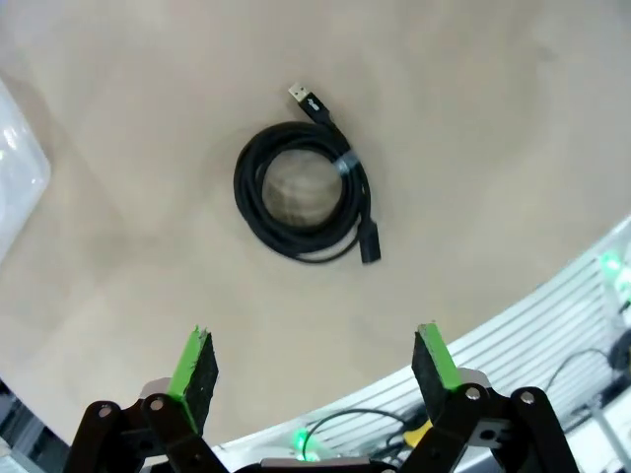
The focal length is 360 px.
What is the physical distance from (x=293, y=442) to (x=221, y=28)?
2.147 feet

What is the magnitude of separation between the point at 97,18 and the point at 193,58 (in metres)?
0.109

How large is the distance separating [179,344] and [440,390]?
11.84 inches

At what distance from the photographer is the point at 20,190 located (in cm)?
21.7

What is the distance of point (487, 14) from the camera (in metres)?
0.232

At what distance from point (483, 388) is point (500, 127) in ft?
0.809

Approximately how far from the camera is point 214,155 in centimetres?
27.4

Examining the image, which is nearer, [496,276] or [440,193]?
[440,193]

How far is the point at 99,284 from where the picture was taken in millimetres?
314

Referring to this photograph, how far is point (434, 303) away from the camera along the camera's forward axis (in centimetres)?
32.5

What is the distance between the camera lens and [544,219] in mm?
296

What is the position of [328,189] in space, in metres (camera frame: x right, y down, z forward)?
(0.011, -0.043, 0.285)

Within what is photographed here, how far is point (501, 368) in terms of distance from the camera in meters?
0.547

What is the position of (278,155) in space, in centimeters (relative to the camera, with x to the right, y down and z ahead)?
(-2.9, -6.9, 27.4)

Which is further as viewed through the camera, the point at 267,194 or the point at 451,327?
the point at 451,327

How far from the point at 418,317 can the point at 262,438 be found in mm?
443

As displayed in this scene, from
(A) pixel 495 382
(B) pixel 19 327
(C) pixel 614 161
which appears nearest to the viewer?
(C) pixel 614 161

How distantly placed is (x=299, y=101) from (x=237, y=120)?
5.1 centimetres

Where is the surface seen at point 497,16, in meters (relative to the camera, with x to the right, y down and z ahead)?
(0.154, -0.193, 0.232)

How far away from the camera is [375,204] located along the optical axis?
0.953ft

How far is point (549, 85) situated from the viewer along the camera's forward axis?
9.89 inches

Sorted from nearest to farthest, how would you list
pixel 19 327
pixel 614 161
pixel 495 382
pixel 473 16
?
pixel 473 16
pixel 614 161
pixel 19 327
pixel 495 382

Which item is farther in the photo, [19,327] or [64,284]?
[19,327]
